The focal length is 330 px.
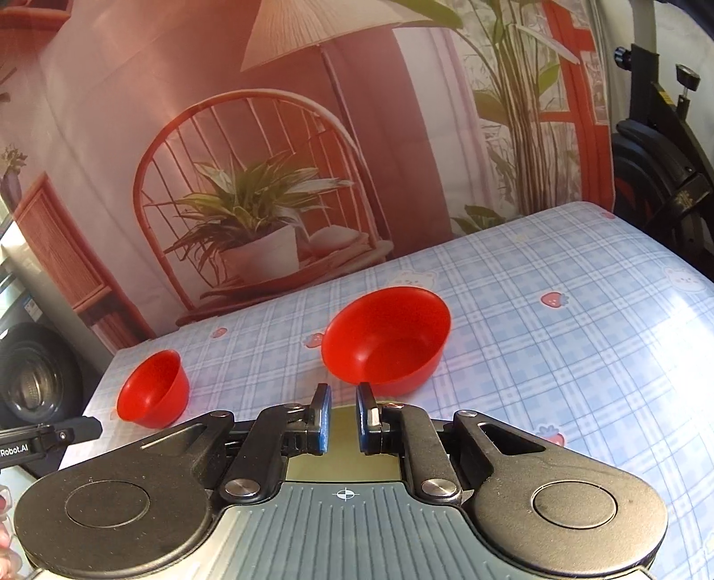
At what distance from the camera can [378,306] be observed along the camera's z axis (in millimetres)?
329

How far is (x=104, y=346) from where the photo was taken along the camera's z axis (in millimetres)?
684

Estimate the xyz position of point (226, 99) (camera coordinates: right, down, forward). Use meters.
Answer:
(-0.169, -0.311, 0.398)

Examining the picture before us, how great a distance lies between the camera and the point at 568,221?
377mm

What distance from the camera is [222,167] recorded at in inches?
18.34

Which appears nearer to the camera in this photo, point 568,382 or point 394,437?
point 394,437

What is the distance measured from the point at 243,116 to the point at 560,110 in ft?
1.71

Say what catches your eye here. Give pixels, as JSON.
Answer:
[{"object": "green plate", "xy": [344, 451]}]

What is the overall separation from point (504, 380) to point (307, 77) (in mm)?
453

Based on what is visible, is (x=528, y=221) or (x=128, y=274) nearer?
(x=528, y=221)

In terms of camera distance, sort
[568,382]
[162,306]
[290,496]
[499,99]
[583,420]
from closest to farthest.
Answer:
[290,496]
[583,420]
[568,382]
[499,99]
[162,306]

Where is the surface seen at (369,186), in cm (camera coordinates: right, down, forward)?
(4.4, -20.1, 51.0)

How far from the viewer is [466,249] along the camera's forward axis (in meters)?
0.42

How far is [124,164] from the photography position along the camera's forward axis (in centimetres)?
43.8

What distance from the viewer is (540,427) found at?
0.21m

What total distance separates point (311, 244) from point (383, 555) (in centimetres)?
54.8

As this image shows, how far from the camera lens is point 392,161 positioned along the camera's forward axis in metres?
0.48

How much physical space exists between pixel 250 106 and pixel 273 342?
342mm
